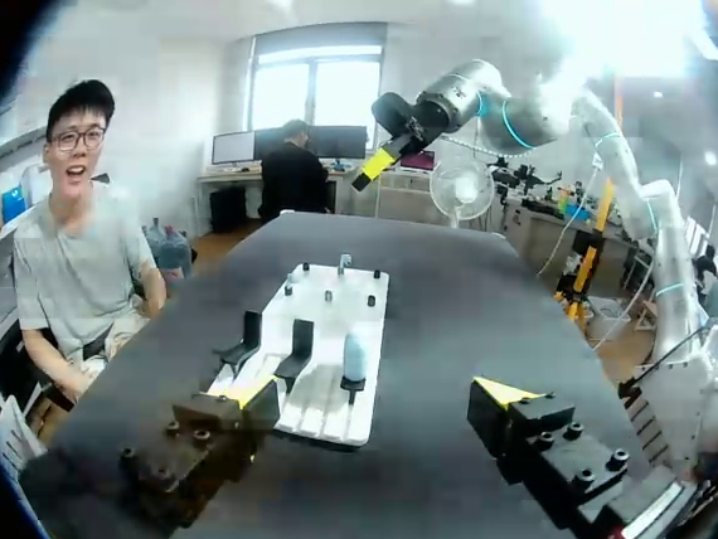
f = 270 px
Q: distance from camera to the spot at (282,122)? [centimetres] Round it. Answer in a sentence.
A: The spot at (282,122) lies at roughly 261 centimetres from the camera.
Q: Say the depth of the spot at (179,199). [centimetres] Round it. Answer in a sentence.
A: The z-distance from the camera to the spot at (179,199) is 219 centimetres.
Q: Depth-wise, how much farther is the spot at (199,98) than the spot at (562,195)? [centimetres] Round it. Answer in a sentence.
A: Compared with the spot at (562,195), the spot at (199,98) is farther from the lens by 70 centimetres.
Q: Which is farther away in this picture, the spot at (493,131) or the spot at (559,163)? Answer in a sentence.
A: Of the pair the spot at (493,131) and the spot at (559,163), the one farther out is the spot at (559,163).
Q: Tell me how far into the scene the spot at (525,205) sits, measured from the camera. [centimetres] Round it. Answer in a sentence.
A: The spot at (525,205) is at a depth of 144 centimetres.
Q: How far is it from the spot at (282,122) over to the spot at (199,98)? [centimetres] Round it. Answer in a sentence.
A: The distance from the spot at (282,122) to the spot at (199,98) is 105 centimetres.
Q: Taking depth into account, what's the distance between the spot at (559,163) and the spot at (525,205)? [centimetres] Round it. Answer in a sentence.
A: The distance separating the spot at (559,163) and the spot at (525,205) is roughly 143 centimetres.
